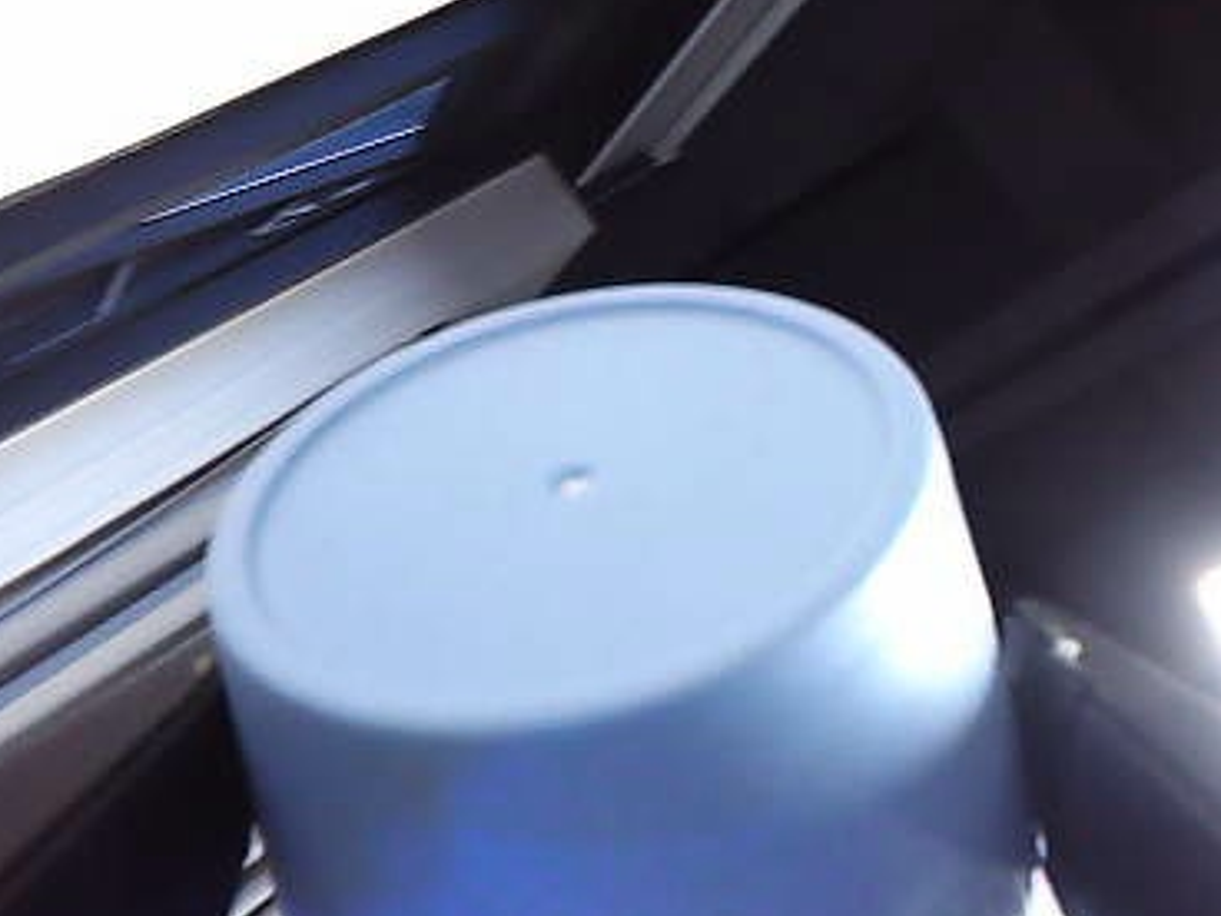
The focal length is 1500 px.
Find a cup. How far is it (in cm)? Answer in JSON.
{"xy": [615, 652], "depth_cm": 9.5}
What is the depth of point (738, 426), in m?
0.112
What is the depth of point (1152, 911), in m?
0.100
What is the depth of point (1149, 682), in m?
0.114
